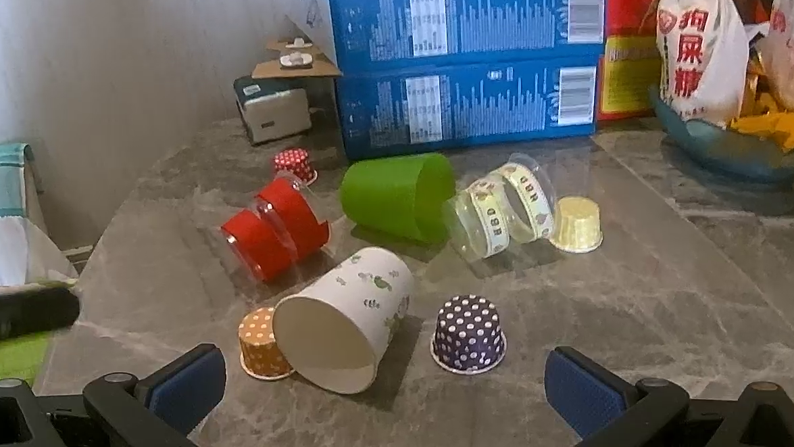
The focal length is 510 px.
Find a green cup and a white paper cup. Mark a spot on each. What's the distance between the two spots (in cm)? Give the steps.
Green cup: at (395, 199), depth ≈ 39.6 cm
White paper cup: at (348, 327), depth ≈ 27.0 cm
Offset in the image plane ≈ 8.2 cm
Depth offset = 39.6 - 27.0 = 12.6 cm
Distance = √(offset in the image plane² + depth offset²) = √(8.2² + 12.6²) = 15.0 cm
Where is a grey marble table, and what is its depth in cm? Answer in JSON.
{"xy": [695, 307], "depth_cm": 31.6}
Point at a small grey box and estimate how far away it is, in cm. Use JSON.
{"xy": [274, 111], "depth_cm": 63.5}
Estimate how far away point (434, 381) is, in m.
0.299
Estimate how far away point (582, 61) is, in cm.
52.7
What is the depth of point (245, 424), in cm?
28.3
